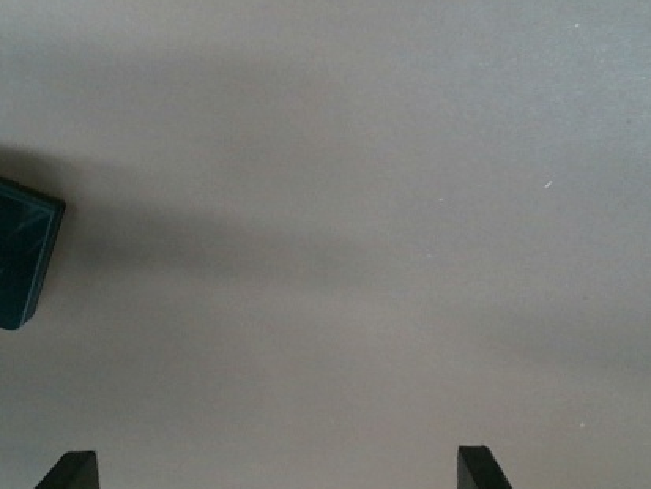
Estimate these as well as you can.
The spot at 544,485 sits 380 millimetres from the camera.
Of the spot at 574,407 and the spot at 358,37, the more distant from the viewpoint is the spot at 574,407.
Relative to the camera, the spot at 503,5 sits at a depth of 305 millimetres.
